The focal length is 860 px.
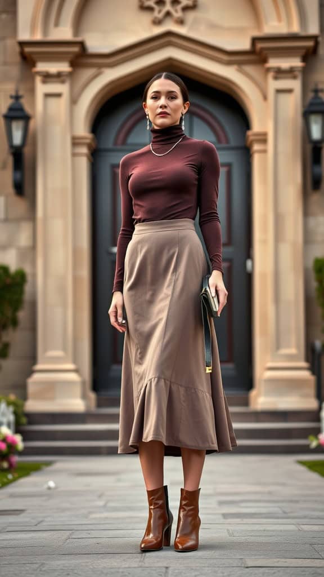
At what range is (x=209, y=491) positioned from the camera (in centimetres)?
517

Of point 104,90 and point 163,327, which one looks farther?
point 104,90

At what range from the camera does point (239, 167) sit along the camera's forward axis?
9086 mm

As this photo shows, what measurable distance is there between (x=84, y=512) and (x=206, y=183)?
1.85m

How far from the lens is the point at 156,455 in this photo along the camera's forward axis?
10.2 feet

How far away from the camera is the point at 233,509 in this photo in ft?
14.0

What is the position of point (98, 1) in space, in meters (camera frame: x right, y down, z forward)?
(-0.66, -2.98, 8.97)

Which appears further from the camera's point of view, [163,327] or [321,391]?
[321,391]

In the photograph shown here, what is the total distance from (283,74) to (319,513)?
5511 mm

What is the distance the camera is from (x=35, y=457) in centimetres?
757

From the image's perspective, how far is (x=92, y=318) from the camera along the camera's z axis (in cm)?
902

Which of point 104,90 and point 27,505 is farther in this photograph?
point 104,90

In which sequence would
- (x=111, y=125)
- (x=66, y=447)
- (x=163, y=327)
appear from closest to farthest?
(x=163, y=327), (x=66, y=447), (x=111, y=125)

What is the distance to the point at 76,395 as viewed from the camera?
8352 millimetres

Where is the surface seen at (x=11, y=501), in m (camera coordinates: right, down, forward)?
(-0.83, 1.17, 4.74)

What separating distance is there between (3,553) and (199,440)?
2.59 ft

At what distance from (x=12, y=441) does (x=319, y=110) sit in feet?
14.7

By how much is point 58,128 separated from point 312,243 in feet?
9.20

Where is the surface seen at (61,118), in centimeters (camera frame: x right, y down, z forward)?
(-101, -170, 862)

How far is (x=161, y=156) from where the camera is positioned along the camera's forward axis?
3270 mm

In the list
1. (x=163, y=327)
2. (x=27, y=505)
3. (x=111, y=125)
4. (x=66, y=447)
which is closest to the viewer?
(x=163, y=327)

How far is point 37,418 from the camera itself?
8188mm

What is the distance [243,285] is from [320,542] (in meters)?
5.93
